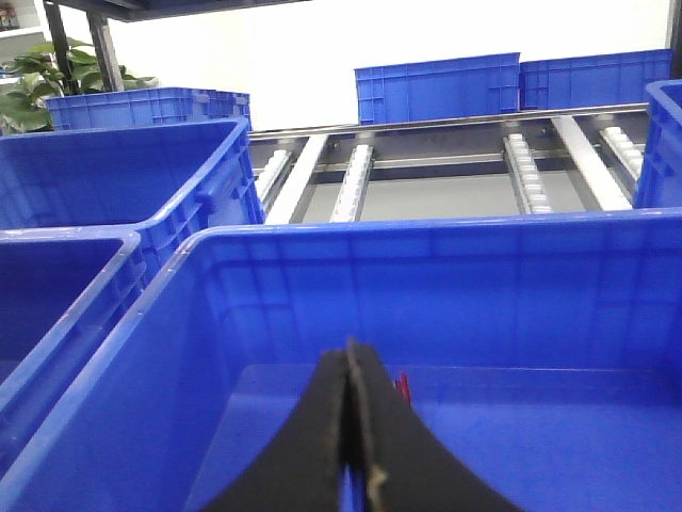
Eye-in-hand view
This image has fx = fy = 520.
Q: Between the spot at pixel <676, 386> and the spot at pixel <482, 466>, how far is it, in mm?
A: 185
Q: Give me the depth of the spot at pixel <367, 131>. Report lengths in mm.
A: 1102
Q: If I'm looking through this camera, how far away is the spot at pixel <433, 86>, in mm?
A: 1435
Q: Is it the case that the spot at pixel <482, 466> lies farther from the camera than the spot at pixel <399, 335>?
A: No.
